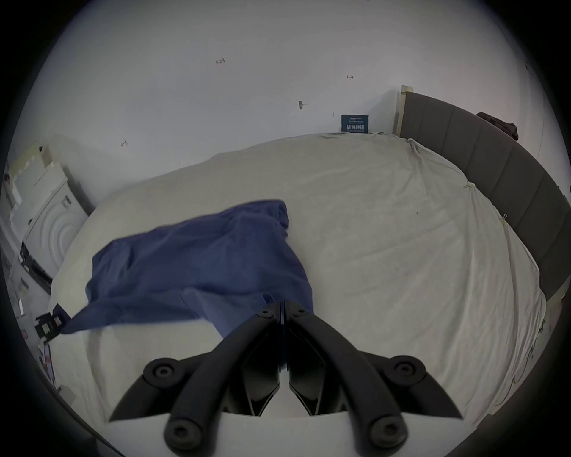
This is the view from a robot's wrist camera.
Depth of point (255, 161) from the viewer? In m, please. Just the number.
0.592

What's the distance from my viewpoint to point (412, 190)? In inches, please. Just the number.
15.1

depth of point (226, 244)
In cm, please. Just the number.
28.9

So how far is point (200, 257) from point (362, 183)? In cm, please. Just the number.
43.4

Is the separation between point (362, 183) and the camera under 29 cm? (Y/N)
N.

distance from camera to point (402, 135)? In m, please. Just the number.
0.702

